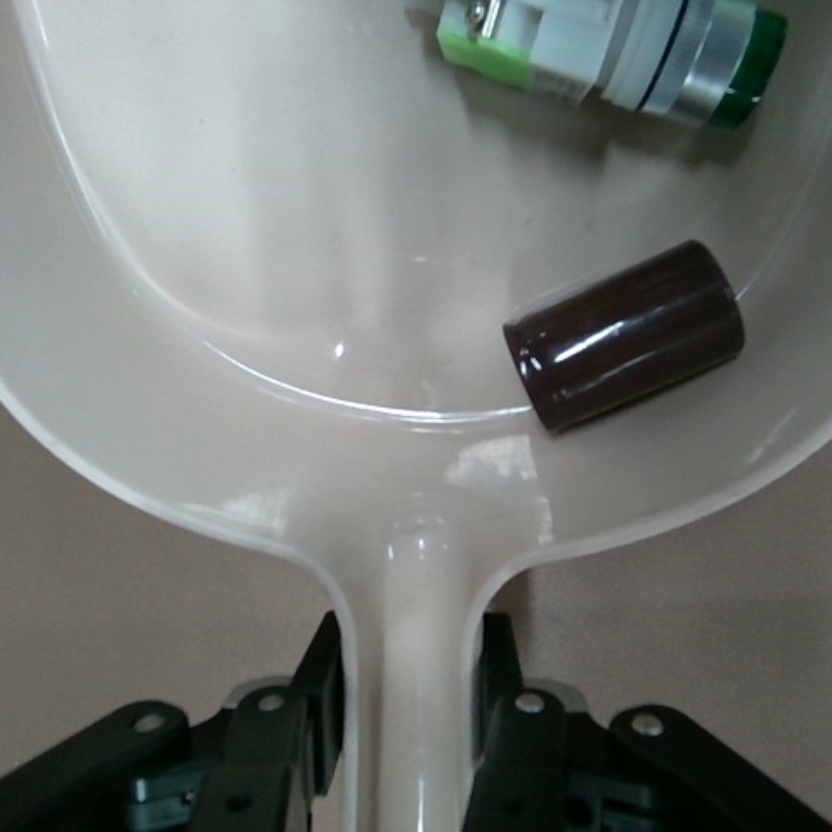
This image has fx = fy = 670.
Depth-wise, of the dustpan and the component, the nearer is the component.
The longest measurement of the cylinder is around 5.8 centimetres.
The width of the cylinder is 3.4 centimetres.
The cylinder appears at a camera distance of 17.5 centimetres.
